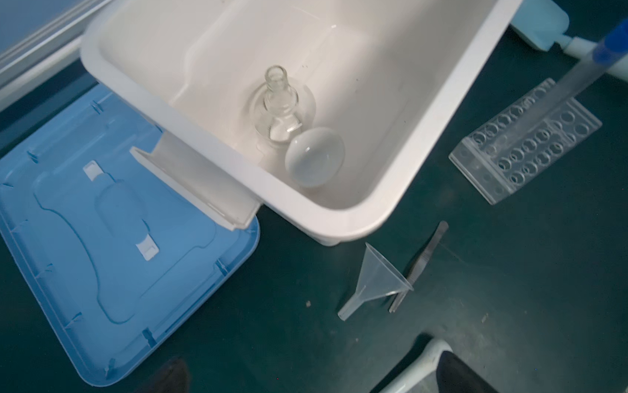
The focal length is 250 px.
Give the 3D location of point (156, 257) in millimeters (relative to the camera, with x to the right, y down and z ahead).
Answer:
(-189, 69, 290)

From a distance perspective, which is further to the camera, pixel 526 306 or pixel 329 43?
pixel 329 43

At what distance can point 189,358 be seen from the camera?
258 millimetres

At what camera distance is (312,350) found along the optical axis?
25.6 cm

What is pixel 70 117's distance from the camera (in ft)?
1.152

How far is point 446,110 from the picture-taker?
0.466ft

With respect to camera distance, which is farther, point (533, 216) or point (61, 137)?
point (61, 137)

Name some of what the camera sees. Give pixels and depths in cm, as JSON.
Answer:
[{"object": "mortar", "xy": [314, 156], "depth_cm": 26.5}]

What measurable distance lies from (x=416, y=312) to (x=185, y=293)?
25.7cm

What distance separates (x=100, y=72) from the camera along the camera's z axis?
0.559 ft

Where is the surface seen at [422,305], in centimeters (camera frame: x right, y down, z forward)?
(11.8, 11.2, 26.6)

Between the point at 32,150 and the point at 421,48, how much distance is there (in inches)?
20.86

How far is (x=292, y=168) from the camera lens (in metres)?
0.261

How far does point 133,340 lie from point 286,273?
18.1 cm

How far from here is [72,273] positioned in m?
0.289

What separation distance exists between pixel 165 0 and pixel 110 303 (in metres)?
0.295

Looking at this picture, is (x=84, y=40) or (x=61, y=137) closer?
(x=84, y=40)

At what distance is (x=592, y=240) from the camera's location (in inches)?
11.07
